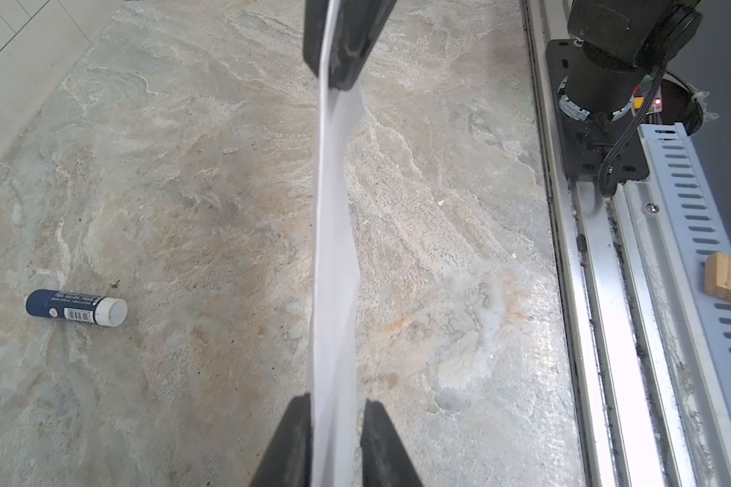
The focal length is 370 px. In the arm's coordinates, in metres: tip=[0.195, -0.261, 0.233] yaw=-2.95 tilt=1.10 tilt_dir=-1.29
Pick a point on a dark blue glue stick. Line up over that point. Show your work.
Dark blue glue stick: at (83, 308)
Going straight down, the gripper lands at: (330, 415)
Offset right in the picture ≈ -0.274 m
Offset up in the picture ≈ 0.118 m
Picture right, in the arm's axes = (cos(yaw), sin(yaw)) = (cos(-2.95), sin(-2.95)) = (-0.982, -0.190)
Picture up, in the arm's axes = (-sin(yaw), cos(yaw)) = (0.190, -0.982)
Move = offset right · picture right + offset up · picture up = -0.274 · (-0.982, -0.190) + 0.118 · (0.190, -0.982) = (0.291, -0.064) m
Target = tip + move = (0.195, -0.261) + (0.291, -0.064) = (0.486, -0.325) m
Distance to move = √(0.291² + (-0.064)²) = 0.298 m
Lined up before the move (within 0.02 m)? 0.298 ≥ 0.02, so no
